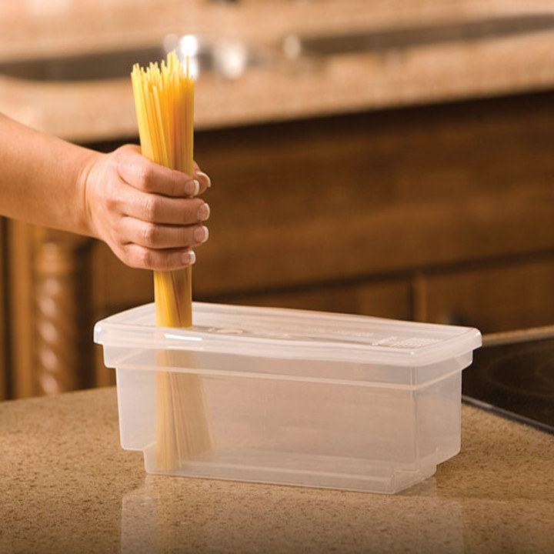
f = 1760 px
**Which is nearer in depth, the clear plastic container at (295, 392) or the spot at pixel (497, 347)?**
Between the clear plastic container at (295, 392) and the spot at pixel (497, 347), the lens is nearest to the clear plastic container at (295, 392).

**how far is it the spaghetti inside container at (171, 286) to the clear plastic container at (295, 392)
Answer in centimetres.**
In the real scene, the spaghetti inside container at (171, 286) and the clear plastic container at (295, 392) are separated by 10.9 cm, point to point.

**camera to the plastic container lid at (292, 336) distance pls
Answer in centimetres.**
The estimated depth of the plastic container lid at (292, 336) from the camera is 108.8 cm.

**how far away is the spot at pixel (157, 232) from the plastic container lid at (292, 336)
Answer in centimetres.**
The vector from the plastic container lid at (292, 336) to the spot at pixel (157, 232) has a length of 10.9 cm.

